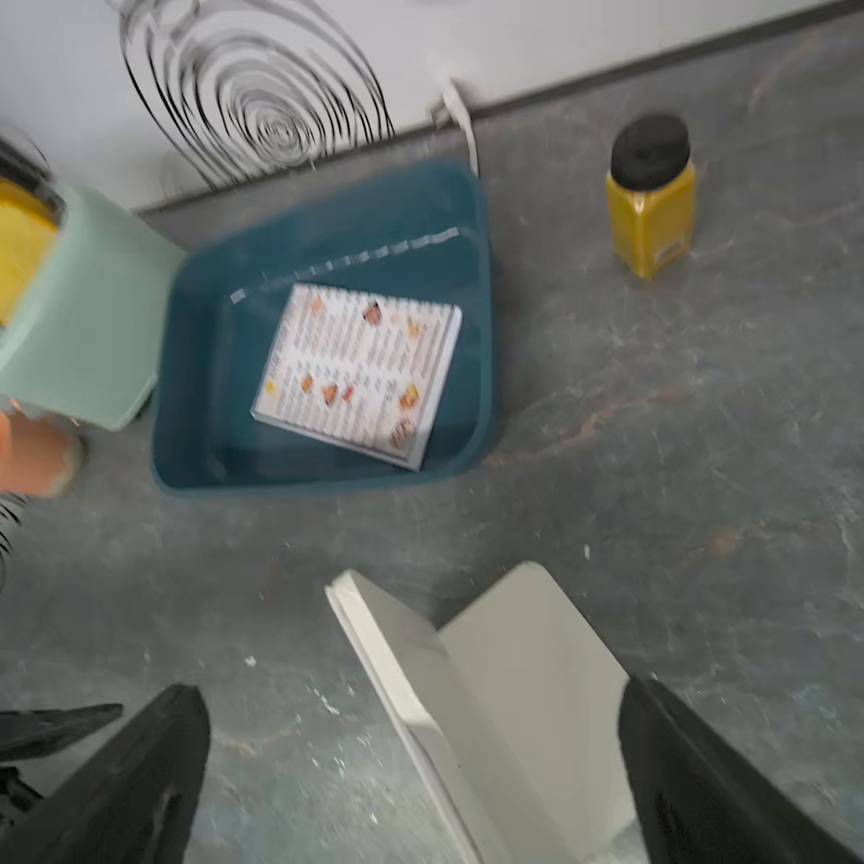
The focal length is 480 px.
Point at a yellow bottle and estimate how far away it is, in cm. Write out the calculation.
Position in the image: (650, 181)
Edges: (645, 116), (659, 268)
Apparent span = sqrt((659 - 645)**2 + (268 - 116)**2) = 153 px
True span ~ 10.1 cm
Depth = focal length * true span / apparent span = 480 * 10.1 / 153 = 31.7 cm
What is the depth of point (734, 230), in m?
0.355
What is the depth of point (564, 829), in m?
0.312
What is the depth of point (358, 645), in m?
0.179
